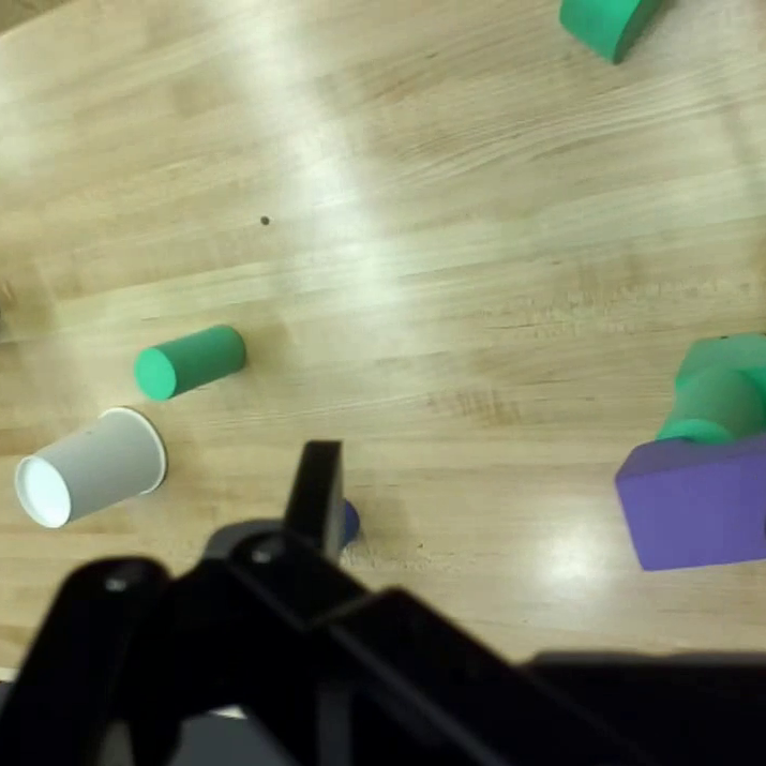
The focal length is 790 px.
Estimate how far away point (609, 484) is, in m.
0.486
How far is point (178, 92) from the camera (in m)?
0.538
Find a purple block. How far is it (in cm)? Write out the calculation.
Location: (693, 485)
Endpoints: (731, 443), (754, 559)
Size in the image = √((754 - 731)² + (559 - 443)²) = 118 px
True size ≈ 4.0 cm
Depth = focal length × true size / size in the image = 790 × 4.0 / 118 = 26.8 cm
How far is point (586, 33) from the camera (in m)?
0.396
